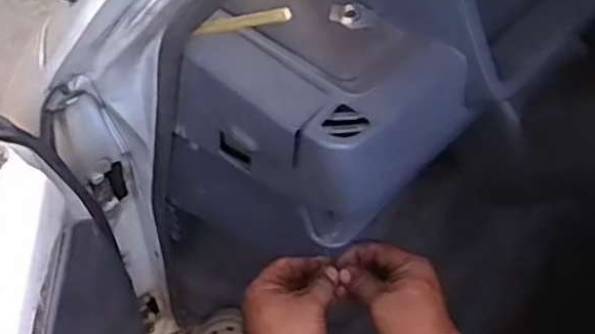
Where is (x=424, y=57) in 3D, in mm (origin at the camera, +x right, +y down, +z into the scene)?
(87, -75, 495)

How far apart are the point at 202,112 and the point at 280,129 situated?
0.087m

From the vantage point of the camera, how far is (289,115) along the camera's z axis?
461 millimetres

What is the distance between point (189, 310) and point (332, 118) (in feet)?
2.330

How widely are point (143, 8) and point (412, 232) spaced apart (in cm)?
77.2

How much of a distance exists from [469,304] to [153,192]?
0.592 m

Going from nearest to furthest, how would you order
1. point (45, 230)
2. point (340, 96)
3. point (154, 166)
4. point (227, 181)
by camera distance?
point (45, 230) → point (340, 96) → point (227, 181) → point (154, 166)

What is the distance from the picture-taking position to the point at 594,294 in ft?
2.754

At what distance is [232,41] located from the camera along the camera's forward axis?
1.609 feet

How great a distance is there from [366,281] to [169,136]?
229mm

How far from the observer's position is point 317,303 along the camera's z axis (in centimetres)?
62.4

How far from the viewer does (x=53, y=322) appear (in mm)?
416

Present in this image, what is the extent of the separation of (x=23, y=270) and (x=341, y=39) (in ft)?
0.884

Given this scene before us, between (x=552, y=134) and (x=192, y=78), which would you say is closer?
(x=192, y=78)

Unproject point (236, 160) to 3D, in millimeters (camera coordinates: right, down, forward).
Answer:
(-49, -5, 542)

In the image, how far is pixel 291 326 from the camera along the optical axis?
60.1 cm

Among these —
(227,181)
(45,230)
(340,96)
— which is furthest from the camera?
(227,181)

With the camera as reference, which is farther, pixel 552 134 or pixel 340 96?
pixel 552 134

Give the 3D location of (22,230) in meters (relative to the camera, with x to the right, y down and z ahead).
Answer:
(-0.164, 0.037, 0.395)

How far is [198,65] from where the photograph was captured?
1.572 ft

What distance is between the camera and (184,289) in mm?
1076

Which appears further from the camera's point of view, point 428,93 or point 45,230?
point 428,93

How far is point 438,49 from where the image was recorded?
496 mm
